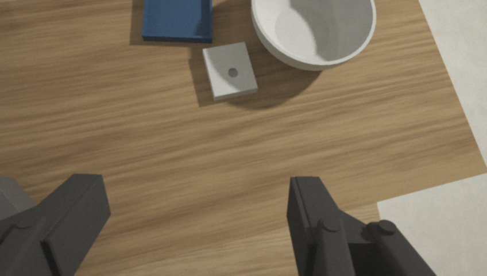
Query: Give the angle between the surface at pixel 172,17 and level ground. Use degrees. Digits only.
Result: 0
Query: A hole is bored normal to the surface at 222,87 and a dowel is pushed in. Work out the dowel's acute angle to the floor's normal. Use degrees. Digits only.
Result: 0
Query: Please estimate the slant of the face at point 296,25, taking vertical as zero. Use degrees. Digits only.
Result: 90
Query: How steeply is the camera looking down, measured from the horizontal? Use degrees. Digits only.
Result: 75
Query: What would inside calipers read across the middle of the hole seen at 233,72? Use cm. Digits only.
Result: 1.2
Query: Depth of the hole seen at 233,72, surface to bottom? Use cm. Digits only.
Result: 0.7
